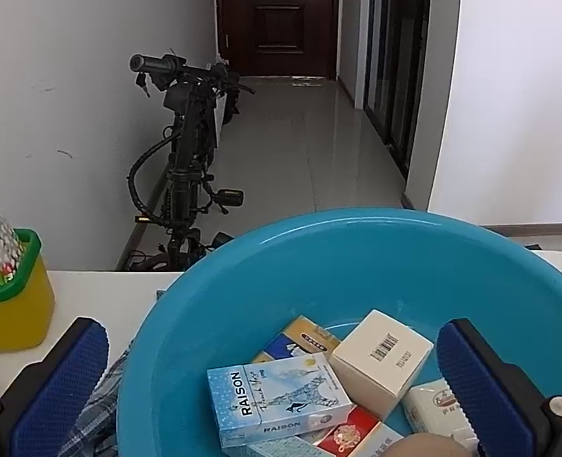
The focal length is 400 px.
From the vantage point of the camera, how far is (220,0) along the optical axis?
3.413 m

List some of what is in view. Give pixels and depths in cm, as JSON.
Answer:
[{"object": "blue basin", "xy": [171, 416], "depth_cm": 22.0}, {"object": "tabletop", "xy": [106, 293], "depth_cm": 40.6}, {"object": "cartons", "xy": [274, 406], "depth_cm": 24.1}]

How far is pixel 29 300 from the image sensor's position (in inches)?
12.29

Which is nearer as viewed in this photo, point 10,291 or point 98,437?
point 98,437

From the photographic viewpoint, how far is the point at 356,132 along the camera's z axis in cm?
278.3

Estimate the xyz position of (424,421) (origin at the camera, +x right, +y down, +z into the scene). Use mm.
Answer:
(107, 146, 261)

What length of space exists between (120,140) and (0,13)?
0.837 m

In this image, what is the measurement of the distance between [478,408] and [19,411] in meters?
0.108

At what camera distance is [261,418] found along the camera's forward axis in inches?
9.15

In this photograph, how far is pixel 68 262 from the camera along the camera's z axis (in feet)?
3.500

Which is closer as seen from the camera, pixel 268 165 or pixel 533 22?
pixel 533 22

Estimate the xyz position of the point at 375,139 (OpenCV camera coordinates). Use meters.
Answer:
(0.659, -0.609, 2.661)

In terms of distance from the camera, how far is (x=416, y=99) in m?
2.011

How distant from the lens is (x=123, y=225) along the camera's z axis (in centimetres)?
152.8

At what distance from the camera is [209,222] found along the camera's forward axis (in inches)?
72.98

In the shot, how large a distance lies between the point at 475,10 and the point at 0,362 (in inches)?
62.12

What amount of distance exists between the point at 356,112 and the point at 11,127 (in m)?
2.770

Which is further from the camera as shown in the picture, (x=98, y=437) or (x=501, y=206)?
(x=501, y=206)
